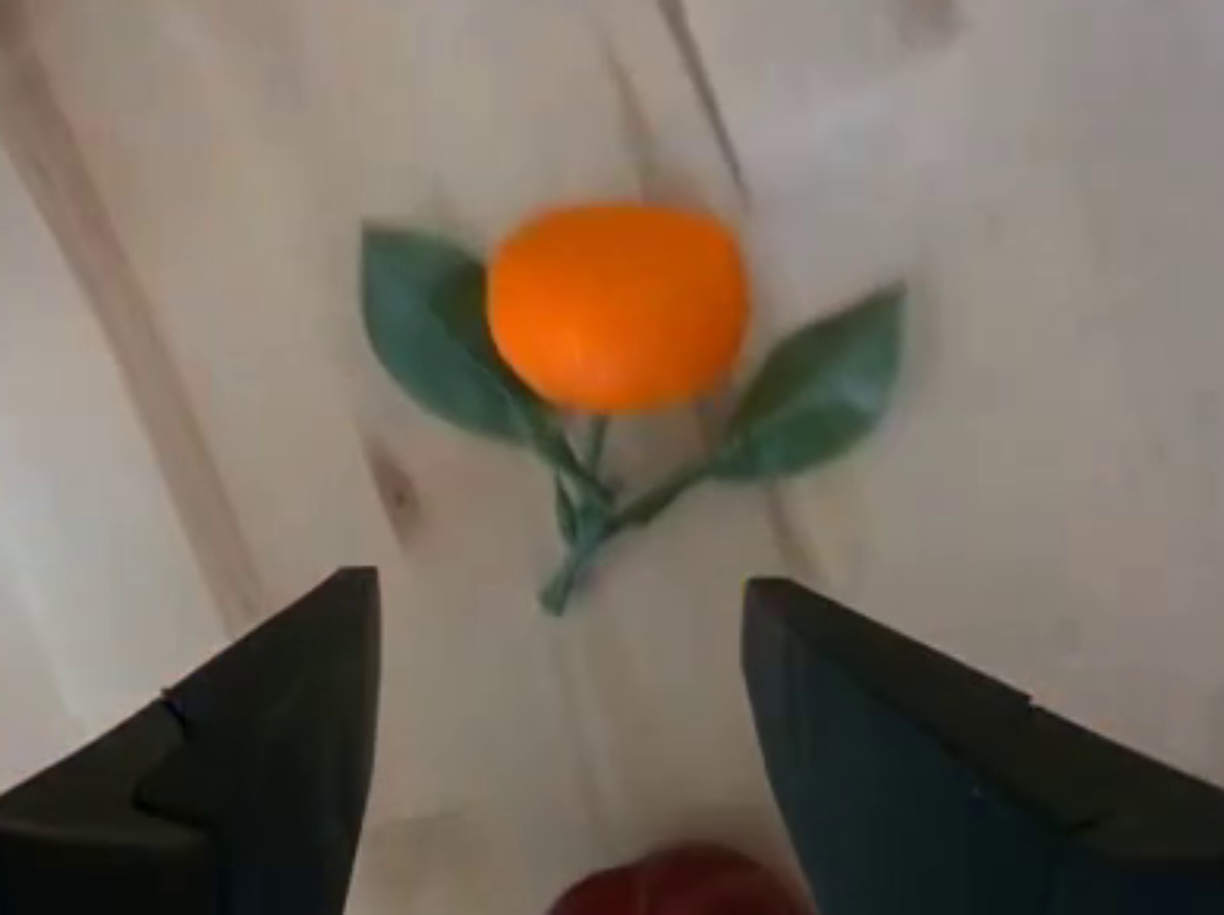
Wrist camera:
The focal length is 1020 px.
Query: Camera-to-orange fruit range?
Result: ~157 millimeters.
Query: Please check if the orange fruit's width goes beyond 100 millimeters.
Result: No.
